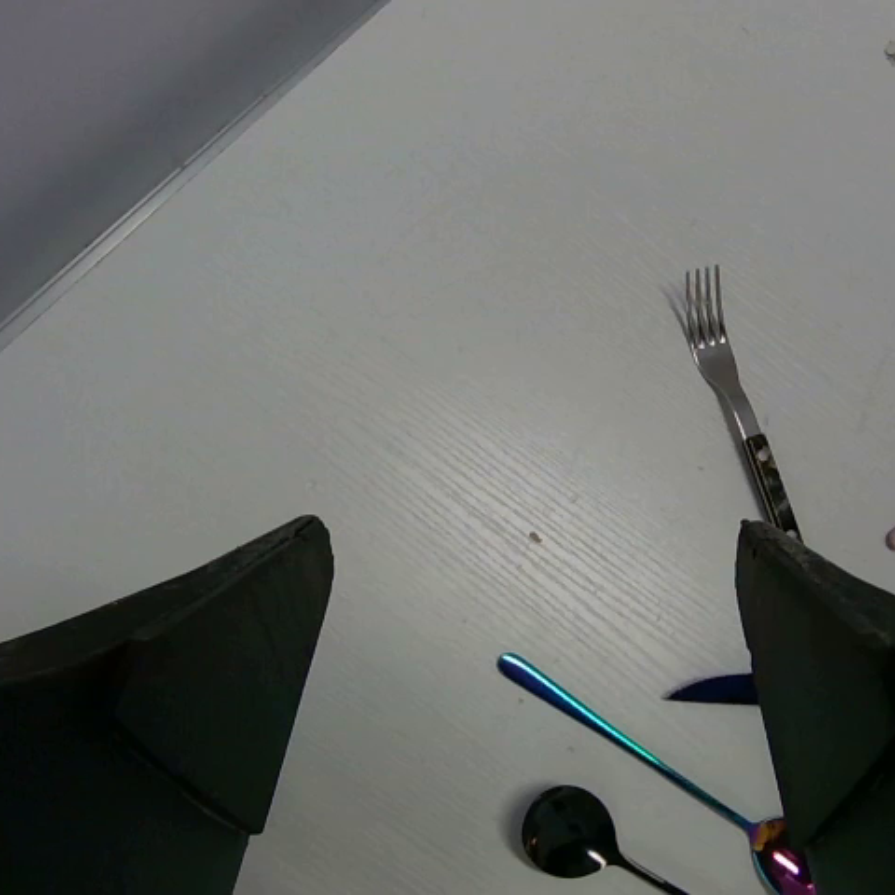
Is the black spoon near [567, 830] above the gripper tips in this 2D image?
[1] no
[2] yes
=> [1]
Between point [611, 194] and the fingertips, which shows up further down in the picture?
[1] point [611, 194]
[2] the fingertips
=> [2]
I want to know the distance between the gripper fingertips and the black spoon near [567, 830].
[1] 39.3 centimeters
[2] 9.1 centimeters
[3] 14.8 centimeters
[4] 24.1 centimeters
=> [4]
